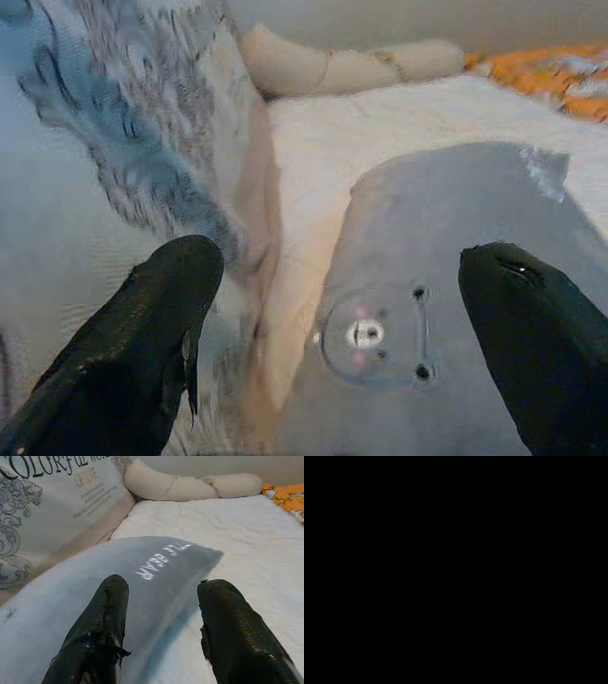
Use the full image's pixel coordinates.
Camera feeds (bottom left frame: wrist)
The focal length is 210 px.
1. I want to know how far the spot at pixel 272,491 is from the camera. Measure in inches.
Approx. 41 in.
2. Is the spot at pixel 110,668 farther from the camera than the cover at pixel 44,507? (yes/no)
No.
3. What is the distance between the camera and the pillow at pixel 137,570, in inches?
Approx. 12 in.
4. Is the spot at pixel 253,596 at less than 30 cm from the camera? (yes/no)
No.
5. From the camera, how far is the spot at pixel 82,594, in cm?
Approx. 26 cm.
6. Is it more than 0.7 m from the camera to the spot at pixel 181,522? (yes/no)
Yes.
